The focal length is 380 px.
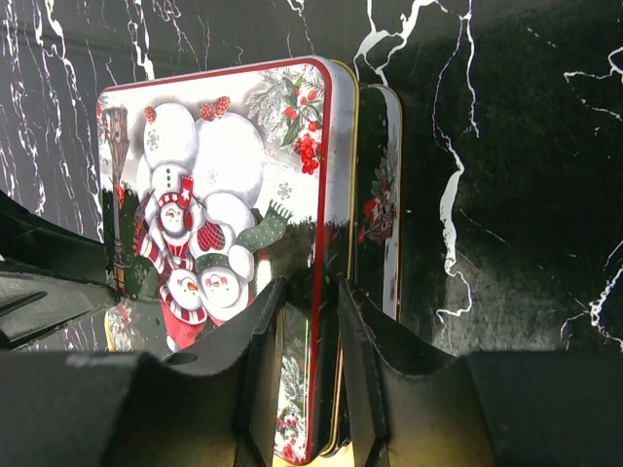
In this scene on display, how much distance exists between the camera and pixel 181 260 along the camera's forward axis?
190mm

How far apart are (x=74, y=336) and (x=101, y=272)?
0.327m

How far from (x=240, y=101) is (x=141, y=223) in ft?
0.322

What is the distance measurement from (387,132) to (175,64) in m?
0.187

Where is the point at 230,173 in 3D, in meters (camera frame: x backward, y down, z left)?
(-0.160, -0.027, 0.036)

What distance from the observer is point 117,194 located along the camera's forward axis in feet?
0.720

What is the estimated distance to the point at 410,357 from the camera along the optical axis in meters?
0.074

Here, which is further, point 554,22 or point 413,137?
point 413,137

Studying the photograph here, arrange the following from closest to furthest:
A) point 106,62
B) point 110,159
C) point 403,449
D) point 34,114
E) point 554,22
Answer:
point 403,449
point 554,22
point 110,159
point 106,62
point 34,114

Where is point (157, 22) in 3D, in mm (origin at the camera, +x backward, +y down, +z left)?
(-274, -156, 115)

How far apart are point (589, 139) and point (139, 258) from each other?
0.219 meters

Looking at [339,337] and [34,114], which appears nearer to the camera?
[339,337]

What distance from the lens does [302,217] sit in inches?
5.57

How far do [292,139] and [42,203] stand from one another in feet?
1.588

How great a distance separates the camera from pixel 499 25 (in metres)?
0.148

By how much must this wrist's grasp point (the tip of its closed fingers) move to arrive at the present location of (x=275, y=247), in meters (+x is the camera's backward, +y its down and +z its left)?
(-0.002, -0.015, 0.014)

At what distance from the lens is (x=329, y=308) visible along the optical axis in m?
0.145

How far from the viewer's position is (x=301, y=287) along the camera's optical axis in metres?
0.145

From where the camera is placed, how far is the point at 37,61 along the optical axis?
407 millimetres

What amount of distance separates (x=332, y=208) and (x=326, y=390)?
7.3 cm

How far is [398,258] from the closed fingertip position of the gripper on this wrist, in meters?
0.061

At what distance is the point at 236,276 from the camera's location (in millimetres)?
167

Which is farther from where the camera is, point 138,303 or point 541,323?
point 138,303

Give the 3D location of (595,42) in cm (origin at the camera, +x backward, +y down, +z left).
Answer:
(-13.2, -6.8, -9.8)

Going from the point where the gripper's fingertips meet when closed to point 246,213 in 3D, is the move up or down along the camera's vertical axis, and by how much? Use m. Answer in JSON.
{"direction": "up", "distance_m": 0.029}

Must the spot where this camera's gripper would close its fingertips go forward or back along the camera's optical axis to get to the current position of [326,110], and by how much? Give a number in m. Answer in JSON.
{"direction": "back", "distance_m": 0.020}

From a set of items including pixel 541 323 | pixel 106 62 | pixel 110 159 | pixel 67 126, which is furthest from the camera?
pixel 67 126
